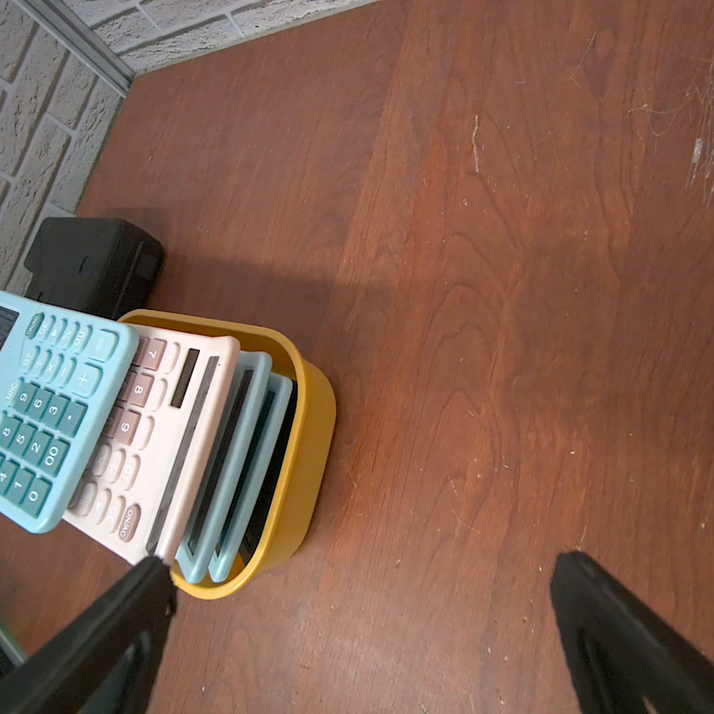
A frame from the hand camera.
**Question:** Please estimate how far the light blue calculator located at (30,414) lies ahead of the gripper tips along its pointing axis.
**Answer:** ~15.2 cm

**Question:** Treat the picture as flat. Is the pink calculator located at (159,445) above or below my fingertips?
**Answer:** above

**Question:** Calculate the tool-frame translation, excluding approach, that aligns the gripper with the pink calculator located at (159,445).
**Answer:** left 11.7 cm; down 5.8 cm

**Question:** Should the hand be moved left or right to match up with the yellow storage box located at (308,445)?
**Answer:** left

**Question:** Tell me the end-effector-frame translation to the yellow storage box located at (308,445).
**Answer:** left 3.8 cm; down 7.9 cm; forward 14.3 cm

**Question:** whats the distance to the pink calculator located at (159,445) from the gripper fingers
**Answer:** ~17.6 cm

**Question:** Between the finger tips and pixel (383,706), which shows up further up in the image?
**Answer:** the finger tips

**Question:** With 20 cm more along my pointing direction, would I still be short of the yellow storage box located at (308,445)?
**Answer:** no

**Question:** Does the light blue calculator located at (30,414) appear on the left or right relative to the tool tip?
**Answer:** left

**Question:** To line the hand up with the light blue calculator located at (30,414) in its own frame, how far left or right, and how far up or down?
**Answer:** left 22.0 cm; down 6.4 cm

